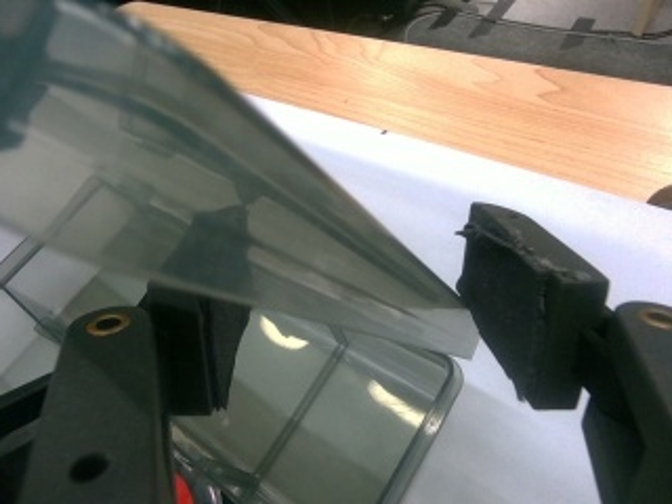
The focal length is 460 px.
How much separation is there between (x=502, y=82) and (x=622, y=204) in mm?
123

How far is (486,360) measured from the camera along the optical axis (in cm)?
17.3

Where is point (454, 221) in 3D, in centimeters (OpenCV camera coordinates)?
(5.4, -1.4, 21.0)

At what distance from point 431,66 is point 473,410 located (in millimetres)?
232

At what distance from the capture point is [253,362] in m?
0.191

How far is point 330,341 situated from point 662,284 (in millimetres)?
127

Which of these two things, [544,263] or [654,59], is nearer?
[544,263]

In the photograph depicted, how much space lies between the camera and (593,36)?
1282mm

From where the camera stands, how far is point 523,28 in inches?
54.19

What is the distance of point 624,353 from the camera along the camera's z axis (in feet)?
0.219

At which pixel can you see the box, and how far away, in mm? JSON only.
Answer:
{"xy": [383, 421], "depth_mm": 167}

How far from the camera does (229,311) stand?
8.6cm

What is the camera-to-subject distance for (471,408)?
165mm

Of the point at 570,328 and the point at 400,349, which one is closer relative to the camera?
the point at 570,328

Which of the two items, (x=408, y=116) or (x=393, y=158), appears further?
(x=408, y=116)

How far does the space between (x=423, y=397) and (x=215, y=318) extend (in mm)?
113

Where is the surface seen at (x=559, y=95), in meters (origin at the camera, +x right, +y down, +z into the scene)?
(0.129, -0.091, 0.266)

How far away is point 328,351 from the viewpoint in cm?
18.7

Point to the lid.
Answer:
(141, 179)
